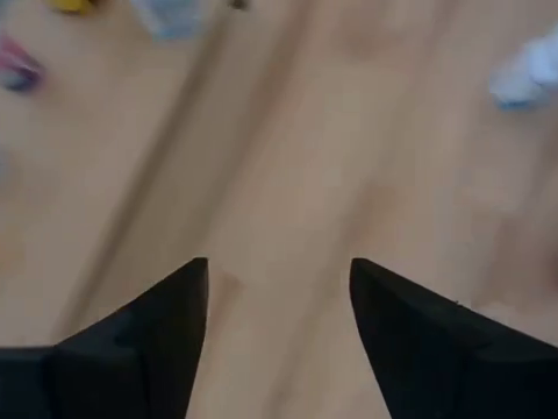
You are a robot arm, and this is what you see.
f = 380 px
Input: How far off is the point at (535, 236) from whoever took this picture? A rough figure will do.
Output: Approximately 36 cm
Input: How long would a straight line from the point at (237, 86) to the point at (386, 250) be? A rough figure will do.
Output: Approximately 22 cm
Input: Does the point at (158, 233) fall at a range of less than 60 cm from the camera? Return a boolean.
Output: True
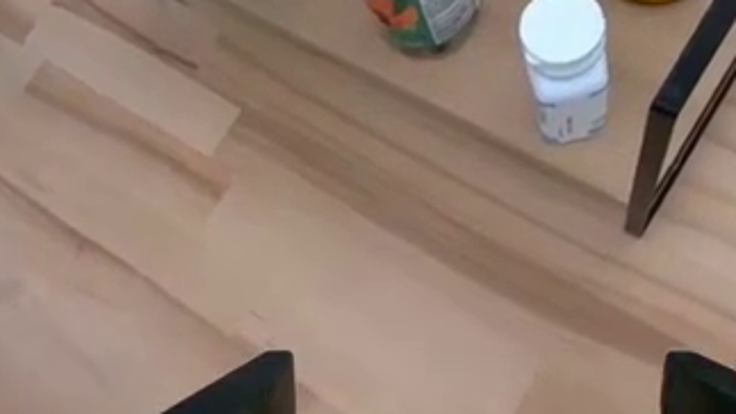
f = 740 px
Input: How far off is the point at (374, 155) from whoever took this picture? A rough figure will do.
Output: Approximately 50 cm
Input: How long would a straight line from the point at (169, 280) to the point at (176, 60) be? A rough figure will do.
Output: Approximately 17 cm
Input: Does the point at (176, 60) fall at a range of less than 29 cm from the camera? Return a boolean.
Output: False
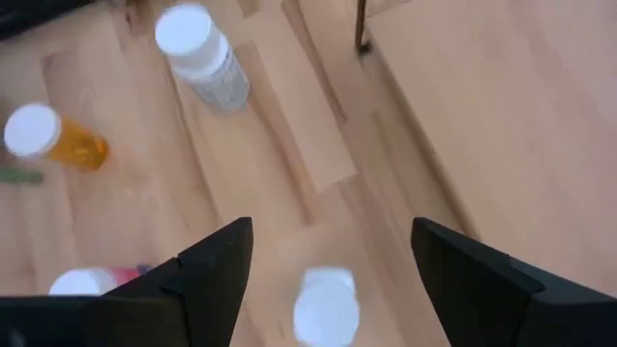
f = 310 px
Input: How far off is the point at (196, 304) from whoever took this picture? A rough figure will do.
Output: Approximately 6 cm
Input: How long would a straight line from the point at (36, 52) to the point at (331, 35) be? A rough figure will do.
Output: Approximately 34 cm
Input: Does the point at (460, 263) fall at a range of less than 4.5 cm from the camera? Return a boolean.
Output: False
